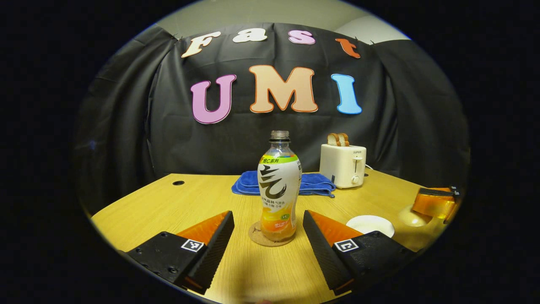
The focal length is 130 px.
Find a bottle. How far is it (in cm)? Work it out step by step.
Pixel: (280, 167)
Edge pixels: (258, 185), (299, 185)
Size in the image = 299 - 258 = 41 px
Actual size: about 5.4 cm
Depth = focal length * actual size / size in the image = 130 * 5.4 / 41 = 17.1 cm
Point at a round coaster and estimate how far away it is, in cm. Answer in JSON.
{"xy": [257, 237], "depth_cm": 20.3}
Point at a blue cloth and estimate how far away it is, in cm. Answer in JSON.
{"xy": [315, 185], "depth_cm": 40.7}
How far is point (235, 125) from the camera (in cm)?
64.5
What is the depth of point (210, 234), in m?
0.089
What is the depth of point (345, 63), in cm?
60.3
